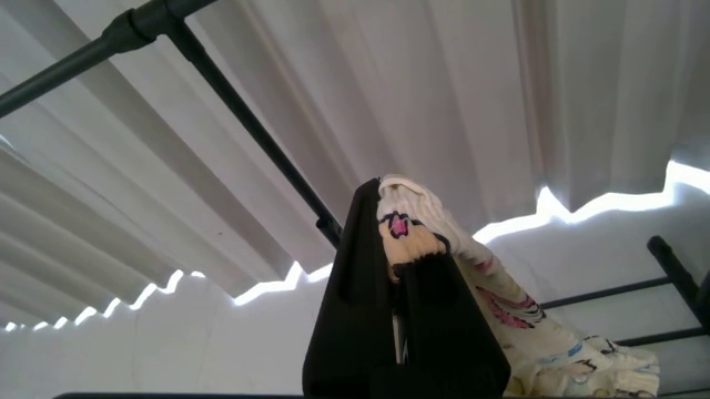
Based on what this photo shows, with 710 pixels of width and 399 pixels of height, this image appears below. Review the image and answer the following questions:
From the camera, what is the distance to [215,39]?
2.558ft

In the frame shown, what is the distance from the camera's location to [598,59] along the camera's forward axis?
0.809 metres

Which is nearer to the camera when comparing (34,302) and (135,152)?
(135,152)

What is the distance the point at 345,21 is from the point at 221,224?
82.4 cm

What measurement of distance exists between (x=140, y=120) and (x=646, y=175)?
143.4 cm

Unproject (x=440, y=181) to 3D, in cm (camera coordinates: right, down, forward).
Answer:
(26.0, -6.0, 108.2)

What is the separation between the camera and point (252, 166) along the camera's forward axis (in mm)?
1070

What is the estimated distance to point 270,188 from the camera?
1137 millimetres

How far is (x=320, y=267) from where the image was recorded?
4.762ft

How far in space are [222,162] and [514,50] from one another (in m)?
0.820

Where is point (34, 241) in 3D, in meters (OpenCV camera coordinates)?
(-1.247, 0.155, 1.387)

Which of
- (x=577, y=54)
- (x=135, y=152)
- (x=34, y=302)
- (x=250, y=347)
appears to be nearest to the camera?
(x=577, y=54)

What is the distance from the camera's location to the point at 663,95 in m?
0.857

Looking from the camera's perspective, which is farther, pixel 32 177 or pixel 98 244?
pixel 98 244

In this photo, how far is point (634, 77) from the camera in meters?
0.835

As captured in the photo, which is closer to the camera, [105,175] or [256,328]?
[105,175]

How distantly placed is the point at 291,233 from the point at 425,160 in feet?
1.858

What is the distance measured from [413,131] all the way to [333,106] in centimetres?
22.0

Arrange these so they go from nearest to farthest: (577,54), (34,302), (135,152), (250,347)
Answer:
(577,54), (135,152), (250,347), (34,302)

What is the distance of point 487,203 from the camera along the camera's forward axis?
115.6 cm

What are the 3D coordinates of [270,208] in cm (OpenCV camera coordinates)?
(-28.1, 2.6, 120.7)

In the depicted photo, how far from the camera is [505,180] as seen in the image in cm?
108.5

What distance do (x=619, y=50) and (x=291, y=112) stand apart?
30.43 inches
